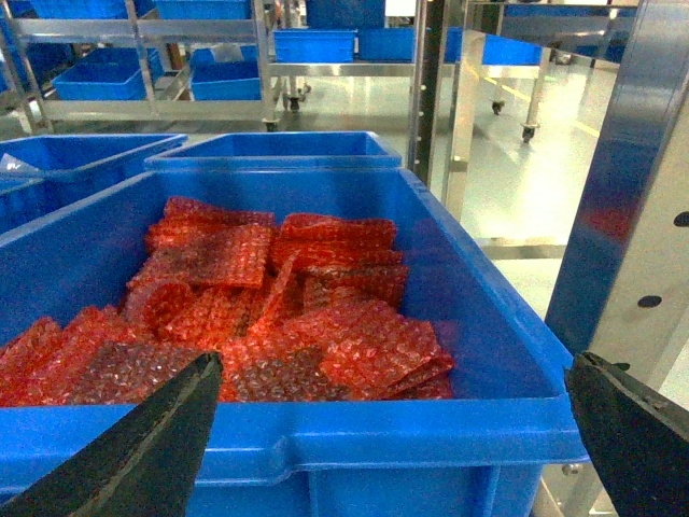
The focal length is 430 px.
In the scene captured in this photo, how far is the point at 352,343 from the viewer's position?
0.970 feet

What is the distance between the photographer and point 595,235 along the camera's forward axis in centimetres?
24.4

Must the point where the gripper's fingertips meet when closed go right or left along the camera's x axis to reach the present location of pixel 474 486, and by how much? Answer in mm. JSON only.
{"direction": "right", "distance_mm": 37}

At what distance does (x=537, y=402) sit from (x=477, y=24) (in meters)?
0.681

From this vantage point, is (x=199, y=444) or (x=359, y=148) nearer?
(x=199, y=444)

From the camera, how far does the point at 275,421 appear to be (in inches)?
5.68

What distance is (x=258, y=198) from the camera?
571mm

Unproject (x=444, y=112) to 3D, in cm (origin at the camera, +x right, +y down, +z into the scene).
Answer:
(17.2, -29.2, 80.9)

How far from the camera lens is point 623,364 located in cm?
26.8

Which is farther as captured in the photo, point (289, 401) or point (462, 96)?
point (462, 96)

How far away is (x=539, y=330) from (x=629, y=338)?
0.092 meters

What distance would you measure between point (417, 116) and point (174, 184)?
0.466 m

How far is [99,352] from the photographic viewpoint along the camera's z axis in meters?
0.282

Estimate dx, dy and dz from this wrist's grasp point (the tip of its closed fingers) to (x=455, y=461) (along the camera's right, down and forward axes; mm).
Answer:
(25, 41, 42)

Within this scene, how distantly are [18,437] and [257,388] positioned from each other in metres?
0.143

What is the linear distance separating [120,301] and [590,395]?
46.0 centimetres

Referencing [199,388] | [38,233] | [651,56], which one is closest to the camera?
[199,388]

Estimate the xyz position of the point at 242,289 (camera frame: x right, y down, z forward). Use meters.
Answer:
(-0.107, 0.021, 0.425)

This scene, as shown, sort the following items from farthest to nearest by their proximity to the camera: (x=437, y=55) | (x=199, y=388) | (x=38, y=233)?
(x=437, y=55)
(x=38, y=233)
(x=199, y=388)

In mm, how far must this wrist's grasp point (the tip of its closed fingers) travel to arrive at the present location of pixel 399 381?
183

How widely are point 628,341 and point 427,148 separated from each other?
0.637 meters

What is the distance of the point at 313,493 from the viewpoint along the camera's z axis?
0.156 m

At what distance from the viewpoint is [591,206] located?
24.6cm

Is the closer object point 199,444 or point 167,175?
point 199,444

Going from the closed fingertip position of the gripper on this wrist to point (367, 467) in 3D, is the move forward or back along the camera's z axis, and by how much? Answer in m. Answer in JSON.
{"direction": "forward", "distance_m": 0.041}

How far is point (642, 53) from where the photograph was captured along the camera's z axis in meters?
0.203

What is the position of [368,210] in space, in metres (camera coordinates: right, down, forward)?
(0.022, -0.078, 0.588)
